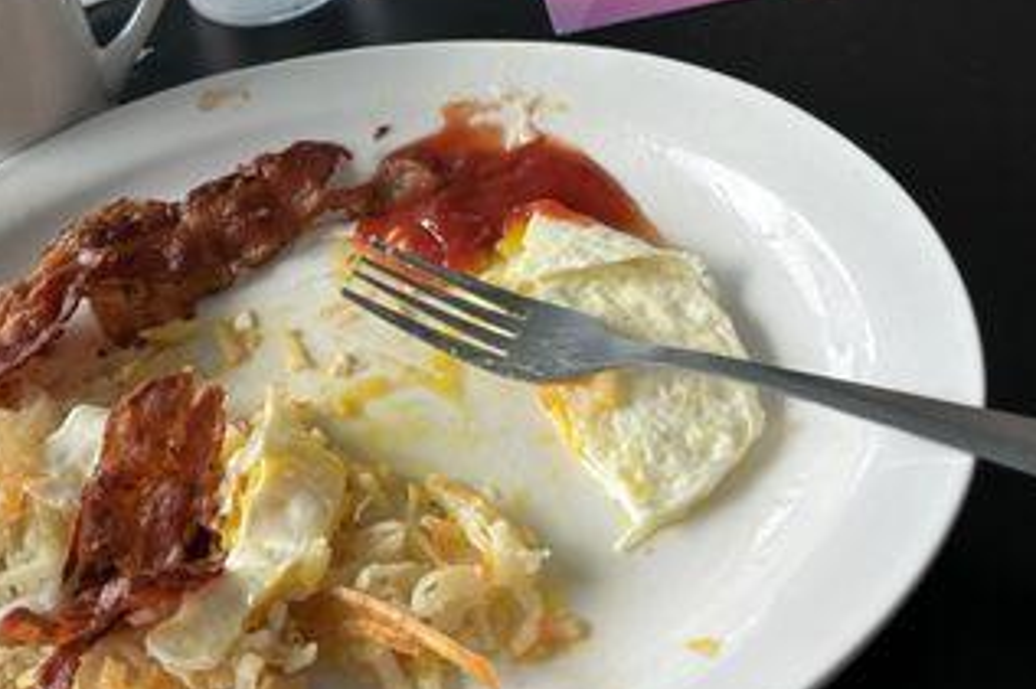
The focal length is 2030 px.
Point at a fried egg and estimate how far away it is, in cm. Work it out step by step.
Location: (638, 406)
Edges: (573, 220), (697, 504)
Span in the image = √((697 − 573)² + (504 − 220)²) = 310 px
Real span ≈ 7.0 cm
Distance = focal length × real span / span in the image = 2030 × 7.0 / 310 = 45.8 cm
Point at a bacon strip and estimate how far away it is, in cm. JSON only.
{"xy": [116, 279], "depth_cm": 51.3}
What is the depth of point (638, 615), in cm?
43.0
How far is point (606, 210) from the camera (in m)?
0.507
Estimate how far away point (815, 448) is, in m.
0.439
